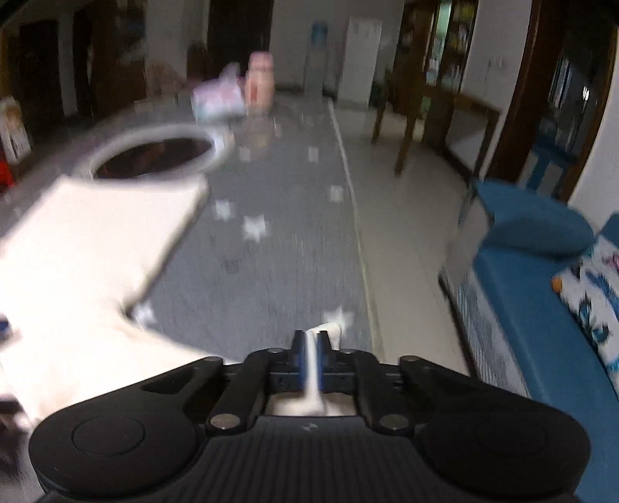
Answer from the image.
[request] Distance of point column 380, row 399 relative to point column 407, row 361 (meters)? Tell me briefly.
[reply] Best guess: 0.03 m.
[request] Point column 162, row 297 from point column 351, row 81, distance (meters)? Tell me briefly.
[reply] Around 4.34 m, point to point.
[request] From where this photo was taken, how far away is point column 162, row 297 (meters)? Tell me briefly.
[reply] Maybe 0.21 m.
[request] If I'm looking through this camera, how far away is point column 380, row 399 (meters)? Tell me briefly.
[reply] 0.07 m.
